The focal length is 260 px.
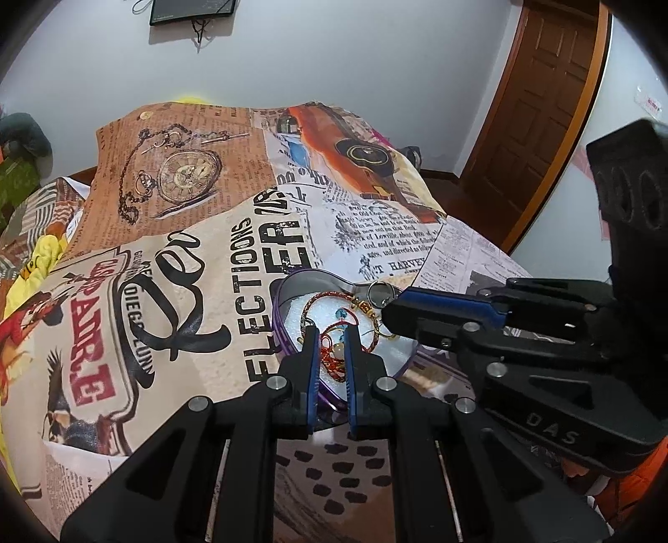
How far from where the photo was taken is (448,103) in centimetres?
145.7

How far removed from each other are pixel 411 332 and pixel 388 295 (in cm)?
6.9

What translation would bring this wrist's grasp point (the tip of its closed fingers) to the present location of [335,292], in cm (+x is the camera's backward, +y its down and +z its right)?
(-5.3, -1.8, 0.1)

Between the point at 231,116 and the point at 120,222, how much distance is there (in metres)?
0.412

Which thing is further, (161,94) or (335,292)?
(161,94)

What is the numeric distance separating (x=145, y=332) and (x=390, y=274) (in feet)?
0.729

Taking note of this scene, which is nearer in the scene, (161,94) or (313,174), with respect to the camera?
(313,174)

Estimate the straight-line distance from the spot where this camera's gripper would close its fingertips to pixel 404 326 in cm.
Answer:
3.6

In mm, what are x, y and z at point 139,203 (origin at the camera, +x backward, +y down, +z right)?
(-333, -112, -333)

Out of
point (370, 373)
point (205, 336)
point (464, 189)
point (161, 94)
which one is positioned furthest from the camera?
point (464, 189)

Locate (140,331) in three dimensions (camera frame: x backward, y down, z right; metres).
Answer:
(-0.156, 0.050, -0.153)

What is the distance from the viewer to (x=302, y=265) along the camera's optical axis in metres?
0.225

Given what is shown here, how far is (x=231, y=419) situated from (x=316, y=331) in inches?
2.28

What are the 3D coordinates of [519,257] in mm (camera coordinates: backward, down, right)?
(-1039, -60, 922)

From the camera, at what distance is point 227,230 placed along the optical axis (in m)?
0.251

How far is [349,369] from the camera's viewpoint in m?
0.089

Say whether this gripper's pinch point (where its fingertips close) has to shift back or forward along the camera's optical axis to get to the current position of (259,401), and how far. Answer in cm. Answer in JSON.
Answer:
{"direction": "back", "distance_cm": 6.1}

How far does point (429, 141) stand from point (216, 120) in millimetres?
1680

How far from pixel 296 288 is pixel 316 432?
0.094 meters

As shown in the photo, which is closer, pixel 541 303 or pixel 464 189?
pixel 541 303

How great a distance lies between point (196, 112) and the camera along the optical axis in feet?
1.574

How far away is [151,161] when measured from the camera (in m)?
0.359

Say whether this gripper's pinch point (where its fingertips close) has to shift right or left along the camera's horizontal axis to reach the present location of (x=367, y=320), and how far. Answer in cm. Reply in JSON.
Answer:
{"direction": "right", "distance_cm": 2.3}

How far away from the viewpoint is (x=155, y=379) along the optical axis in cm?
12.9

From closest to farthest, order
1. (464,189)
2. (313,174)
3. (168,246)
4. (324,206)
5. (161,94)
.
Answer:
(168,246) → (324,206) → (313,174) → (161,94) → (464,189)

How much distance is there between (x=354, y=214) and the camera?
0.290 meters

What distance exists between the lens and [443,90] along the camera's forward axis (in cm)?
136.2
